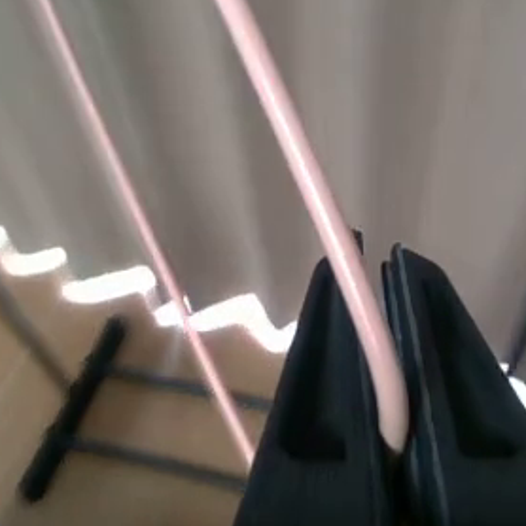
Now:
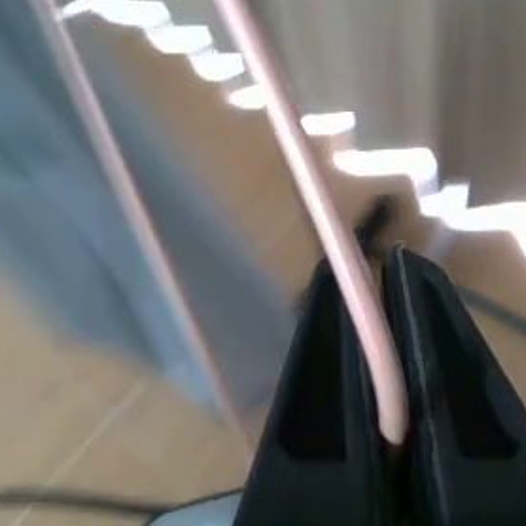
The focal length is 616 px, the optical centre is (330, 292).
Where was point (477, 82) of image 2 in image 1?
[163, 199]
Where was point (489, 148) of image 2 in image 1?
[195, 254]
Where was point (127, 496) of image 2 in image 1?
out of view
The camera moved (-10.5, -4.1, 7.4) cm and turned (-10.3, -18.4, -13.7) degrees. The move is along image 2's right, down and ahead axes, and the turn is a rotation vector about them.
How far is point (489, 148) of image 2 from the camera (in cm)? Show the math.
Match in image 1: (195, 254)
Lens distortion: small
Corrected for the turn = (195, 254) rotated by (10.3, 18.4, 13.7) degrees = (419, 134)
Disparity in x = 419 − 489 = -70 px
Pixels from centre = 419 − 330 = 89 px
Depth = (focal length × move right − pixels from centre × move ahead) ÷ disparity = (616 × (-10.5) − 89 × 7.4) ÷ (-70) = (-6468 − 658.6) ÷ (-70) = -7126.6 ÷ (-70) = 101.8 cm
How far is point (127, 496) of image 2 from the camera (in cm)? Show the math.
Match in image 1: out of view, so can't triangulate
Depth by eye ≈ 109.2 cm
